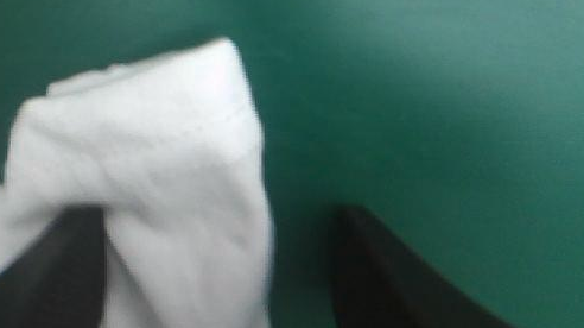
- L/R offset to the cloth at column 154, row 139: 1 cm to the left
